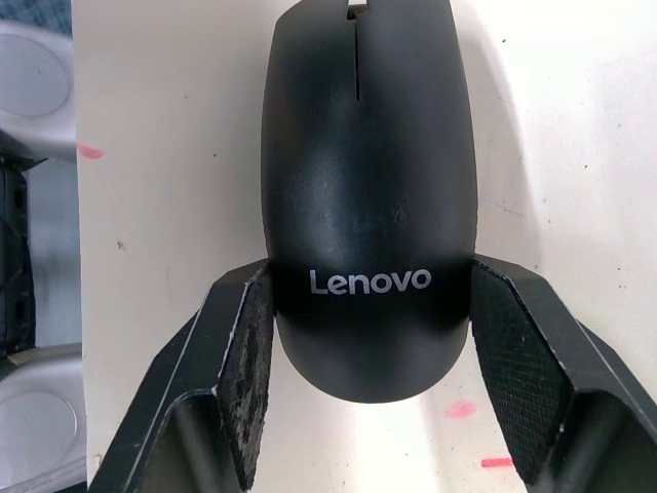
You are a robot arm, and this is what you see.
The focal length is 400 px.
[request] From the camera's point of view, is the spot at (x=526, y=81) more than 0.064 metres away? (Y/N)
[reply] Y
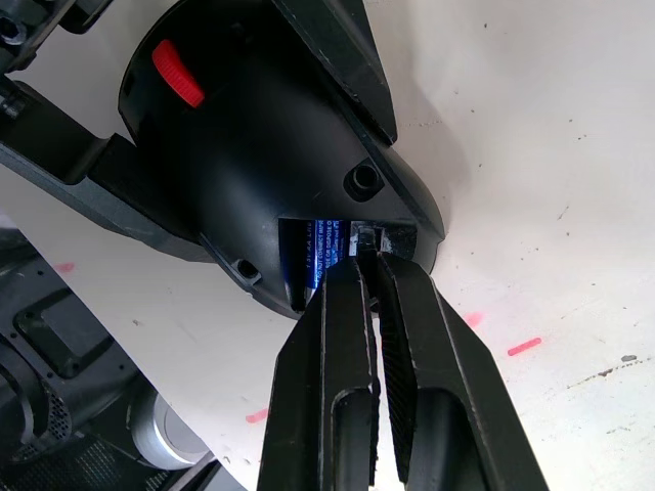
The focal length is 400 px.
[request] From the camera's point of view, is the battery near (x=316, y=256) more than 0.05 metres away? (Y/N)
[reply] Y
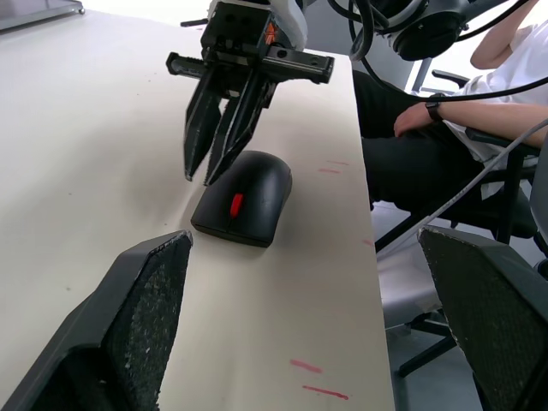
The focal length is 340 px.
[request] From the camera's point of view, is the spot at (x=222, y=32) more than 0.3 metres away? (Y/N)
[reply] N
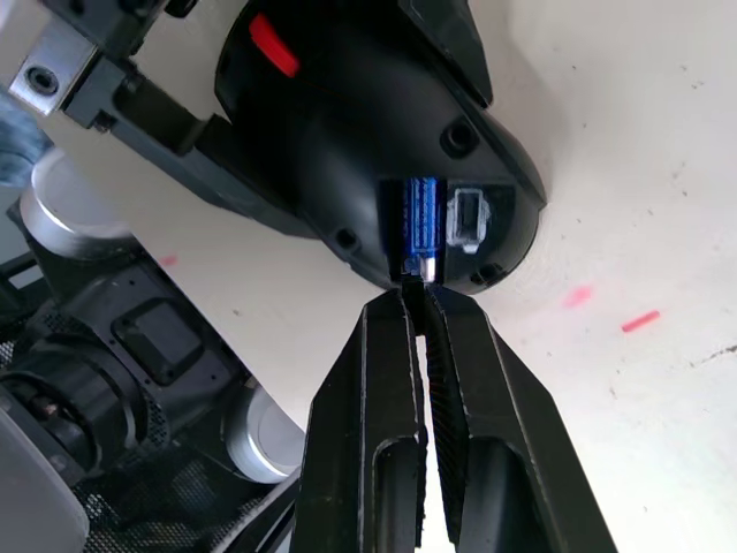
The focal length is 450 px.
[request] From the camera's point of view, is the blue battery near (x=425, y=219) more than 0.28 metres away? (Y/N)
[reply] N
